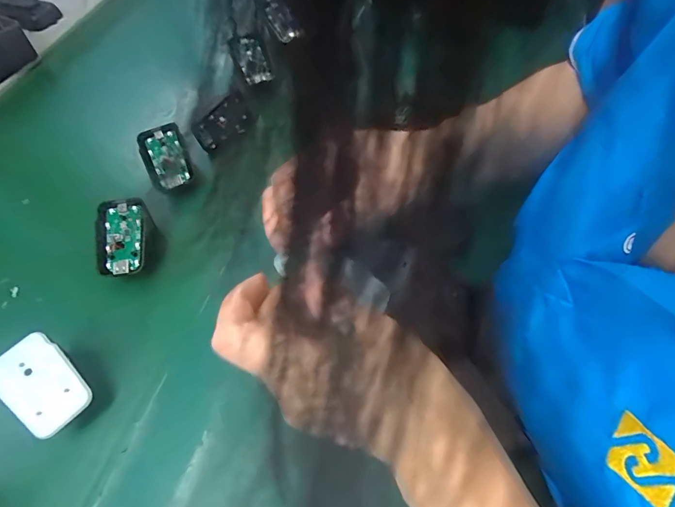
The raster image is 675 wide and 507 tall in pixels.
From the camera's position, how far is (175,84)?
2.342 ft

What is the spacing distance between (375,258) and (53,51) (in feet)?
1.840

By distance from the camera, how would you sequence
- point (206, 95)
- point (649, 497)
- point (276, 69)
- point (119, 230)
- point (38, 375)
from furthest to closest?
point (206, 95) → point (276, 69) → point (119, 230) → point (38, 375) → point (649, 497)

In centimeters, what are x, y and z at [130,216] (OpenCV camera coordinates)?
(-18.9, -3.4, 33.6)

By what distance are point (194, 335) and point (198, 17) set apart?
2.129 feet

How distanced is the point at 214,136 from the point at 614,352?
0.384m

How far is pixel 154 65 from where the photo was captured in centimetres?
65.3

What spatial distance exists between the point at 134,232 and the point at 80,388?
0.436ft

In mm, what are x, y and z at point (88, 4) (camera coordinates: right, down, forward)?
(-544, -542, 799)

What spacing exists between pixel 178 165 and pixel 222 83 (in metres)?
0.518

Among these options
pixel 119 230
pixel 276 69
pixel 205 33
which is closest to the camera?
pixel 119 230

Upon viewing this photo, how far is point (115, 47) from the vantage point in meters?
0.579

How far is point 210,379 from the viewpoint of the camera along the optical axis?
0.306 metres

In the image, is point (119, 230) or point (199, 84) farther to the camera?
point (199, 84)

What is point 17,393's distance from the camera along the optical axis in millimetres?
260

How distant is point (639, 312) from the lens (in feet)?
0.492

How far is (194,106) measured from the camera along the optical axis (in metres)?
0.784

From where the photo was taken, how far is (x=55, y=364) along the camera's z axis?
27.0 centimetres

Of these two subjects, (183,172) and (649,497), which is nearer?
(649,497)

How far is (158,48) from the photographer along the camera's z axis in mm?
642

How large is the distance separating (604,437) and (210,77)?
2.774ft

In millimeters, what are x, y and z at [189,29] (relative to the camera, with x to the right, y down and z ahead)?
(-273, -411, 680)

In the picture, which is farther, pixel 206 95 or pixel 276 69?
pixel 206 95
